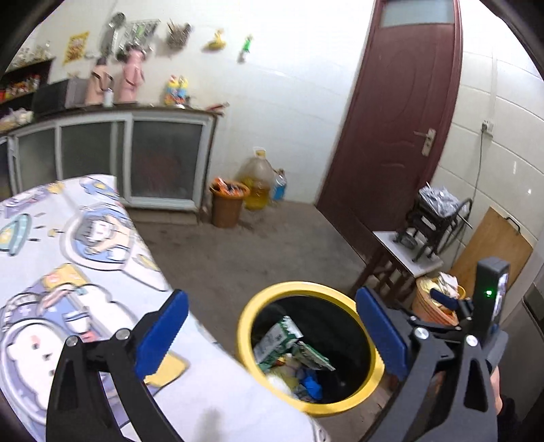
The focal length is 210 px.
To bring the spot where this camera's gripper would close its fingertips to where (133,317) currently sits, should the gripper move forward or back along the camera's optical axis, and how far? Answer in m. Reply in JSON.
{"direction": "forward", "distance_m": 0.073}

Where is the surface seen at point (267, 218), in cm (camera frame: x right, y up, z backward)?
(-3.6, 10.9, -169.4)

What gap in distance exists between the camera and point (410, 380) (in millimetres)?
41

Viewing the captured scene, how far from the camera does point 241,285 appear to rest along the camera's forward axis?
1012 millimetres

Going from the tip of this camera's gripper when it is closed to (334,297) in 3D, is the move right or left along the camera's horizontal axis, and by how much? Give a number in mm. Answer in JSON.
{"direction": "right", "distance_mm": 130}

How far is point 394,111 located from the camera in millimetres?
1159

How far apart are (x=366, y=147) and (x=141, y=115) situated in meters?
1.610

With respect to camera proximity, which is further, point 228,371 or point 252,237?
point 252,237

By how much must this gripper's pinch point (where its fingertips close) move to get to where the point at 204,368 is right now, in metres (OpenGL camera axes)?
(-0.073, -0.113, -0.052)

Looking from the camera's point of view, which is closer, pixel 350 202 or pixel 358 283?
pixel 358 283

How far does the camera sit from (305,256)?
1366 millimetres

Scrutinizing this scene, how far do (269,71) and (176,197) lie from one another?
123.9 cm

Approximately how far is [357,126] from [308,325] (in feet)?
5.647

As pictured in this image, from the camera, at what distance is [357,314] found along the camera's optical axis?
1.255ft

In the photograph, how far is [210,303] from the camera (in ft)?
2.837

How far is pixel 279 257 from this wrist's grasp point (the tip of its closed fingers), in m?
1.173

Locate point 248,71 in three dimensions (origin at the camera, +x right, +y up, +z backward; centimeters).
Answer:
(-18.6, 127.2, -129.4)

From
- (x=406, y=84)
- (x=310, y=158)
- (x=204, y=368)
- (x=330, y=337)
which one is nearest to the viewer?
(x=204, y=368)

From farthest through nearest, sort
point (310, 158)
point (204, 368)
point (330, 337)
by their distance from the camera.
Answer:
point (310, 158)
point (330, 337)
point (204, 368)

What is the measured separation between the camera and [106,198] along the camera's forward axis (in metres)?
0.408

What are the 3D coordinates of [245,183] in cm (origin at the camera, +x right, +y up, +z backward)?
(-21.6, 40.0, -168.8)

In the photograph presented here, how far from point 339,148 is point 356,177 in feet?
1.347

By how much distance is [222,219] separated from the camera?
1.368 metres

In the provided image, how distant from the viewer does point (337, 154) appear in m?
1.841

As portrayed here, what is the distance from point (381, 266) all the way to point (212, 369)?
3.813 ft

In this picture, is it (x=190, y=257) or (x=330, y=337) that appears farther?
(x=190, y=257)

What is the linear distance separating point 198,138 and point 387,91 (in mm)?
1444
